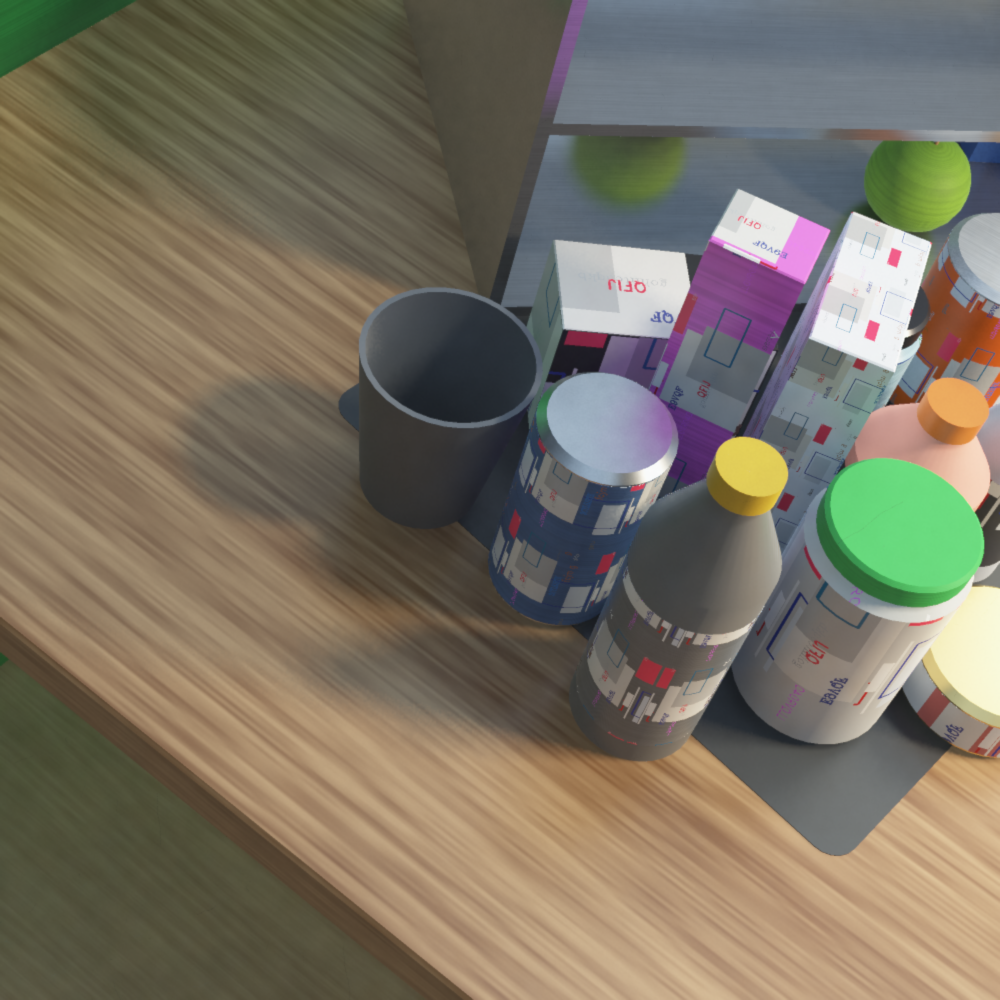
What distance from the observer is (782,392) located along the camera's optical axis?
78.1cm

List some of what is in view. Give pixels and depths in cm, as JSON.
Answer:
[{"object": "bottle", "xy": [681, 606], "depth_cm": 72.3}, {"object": "can", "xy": [580, 496], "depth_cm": 77.4}]

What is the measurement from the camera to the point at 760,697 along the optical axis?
83.5 cm

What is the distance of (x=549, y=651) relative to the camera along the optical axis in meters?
0.849

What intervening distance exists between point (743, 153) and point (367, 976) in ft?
2.482

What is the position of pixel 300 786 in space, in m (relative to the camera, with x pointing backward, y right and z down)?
(-0.779, -0.089, 0.128)

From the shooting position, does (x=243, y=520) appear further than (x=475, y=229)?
No

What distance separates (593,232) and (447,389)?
0.618ft

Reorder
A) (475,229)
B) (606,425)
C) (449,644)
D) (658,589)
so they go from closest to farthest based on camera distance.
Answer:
(658,589), (606,425), (449,644), (475,229)

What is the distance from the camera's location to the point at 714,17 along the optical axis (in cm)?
94.8

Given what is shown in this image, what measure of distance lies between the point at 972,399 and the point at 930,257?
0.283 metres

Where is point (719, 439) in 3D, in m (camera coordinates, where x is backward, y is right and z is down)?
(-0.835, 0.105, -0.029)

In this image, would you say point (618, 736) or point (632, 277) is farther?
point (632, 277)

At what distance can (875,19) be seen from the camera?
0.977 meters

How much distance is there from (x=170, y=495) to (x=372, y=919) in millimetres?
240

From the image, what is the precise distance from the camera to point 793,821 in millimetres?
818

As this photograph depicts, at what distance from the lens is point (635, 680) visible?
77.2cm

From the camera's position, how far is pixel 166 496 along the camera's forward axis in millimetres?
860
